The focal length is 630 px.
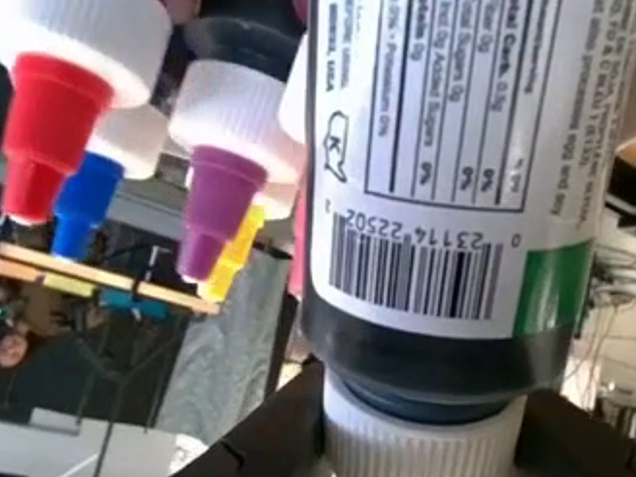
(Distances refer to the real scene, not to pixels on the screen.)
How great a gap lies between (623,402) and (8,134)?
22.280ft

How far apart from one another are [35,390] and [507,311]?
3.770 meters

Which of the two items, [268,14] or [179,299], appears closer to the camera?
[268,14]

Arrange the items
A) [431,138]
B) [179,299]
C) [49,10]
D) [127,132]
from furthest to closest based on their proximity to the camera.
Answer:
[179,299], [127,132], [49,10], [431,138]

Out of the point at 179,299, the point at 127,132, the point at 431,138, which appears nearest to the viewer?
the point at 431,138

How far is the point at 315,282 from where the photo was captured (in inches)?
3.01

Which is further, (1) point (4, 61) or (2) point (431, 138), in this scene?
(1) point (4, 61)

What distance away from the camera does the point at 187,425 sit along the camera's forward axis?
4.818m

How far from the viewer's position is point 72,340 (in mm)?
3355

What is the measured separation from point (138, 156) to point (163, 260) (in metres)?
2.730

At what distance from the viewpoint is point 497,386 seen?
0.070 meters

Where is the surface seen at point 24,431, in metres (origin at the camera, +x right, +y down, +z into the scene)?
(-1.659, 1.096, 3.550)

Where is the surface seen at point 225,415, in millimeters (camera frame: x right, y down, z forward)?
(-731, 1426, 4984)

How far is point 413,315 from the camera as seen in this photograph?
0.224 feet

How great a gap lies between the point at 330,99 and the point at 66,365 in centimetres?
372.0

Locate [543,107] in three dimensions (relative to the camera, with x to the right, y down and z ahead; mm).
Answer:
(22, -13, 62)

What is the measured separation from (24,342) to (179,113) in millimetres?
3468

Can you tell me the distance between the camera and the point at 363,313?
7.1 centimetres

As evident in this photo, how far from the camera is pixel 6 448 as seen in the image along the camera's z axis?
350.2 cm

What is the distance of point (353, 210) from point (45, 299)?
327.7cm

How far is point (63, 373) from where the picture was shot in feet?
11.307

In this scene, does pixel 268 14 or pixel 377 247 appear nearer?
pixel 377 247

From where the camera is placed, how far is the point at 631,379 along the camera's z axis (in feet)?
18.295
